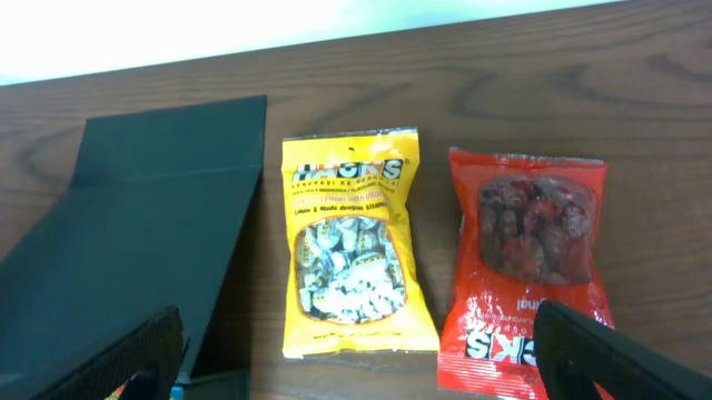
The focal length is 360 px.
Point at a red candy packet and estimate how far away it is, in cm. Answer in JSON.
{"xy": [530, 198], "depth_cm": 25.2}
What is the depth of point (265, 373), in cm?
26.8
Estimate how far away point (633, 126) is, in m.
0.286
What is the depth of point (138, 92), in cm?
38.3
